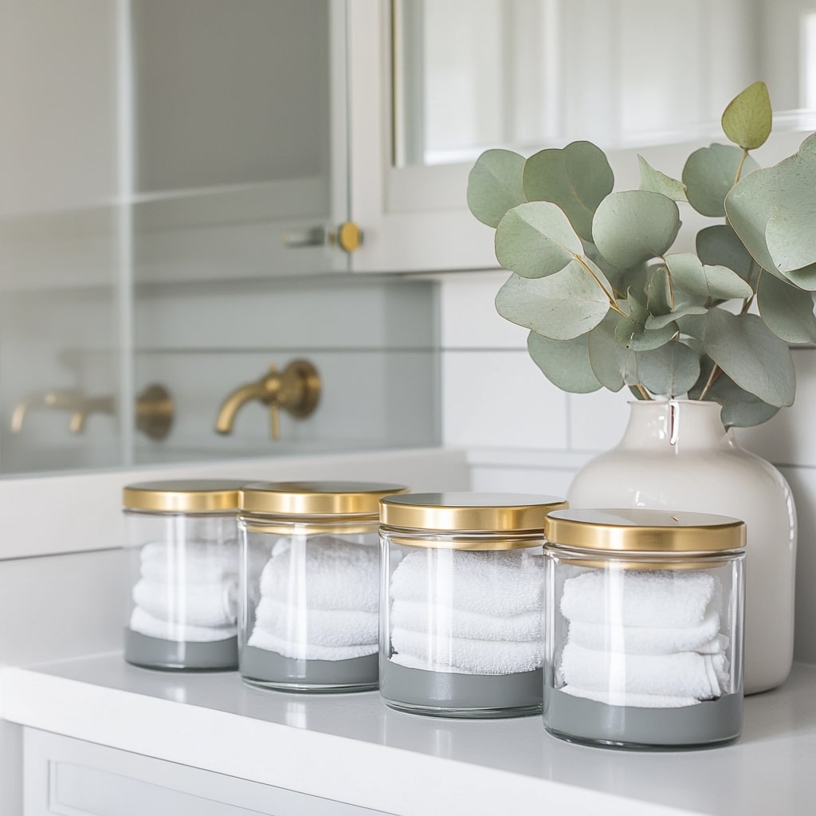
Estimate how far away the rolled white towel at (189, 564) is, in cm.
132.6
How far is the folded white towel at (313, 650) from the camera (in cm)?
125.3
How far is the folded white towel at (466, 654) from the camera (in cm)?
118.9
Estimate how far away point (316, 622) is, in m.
1.252
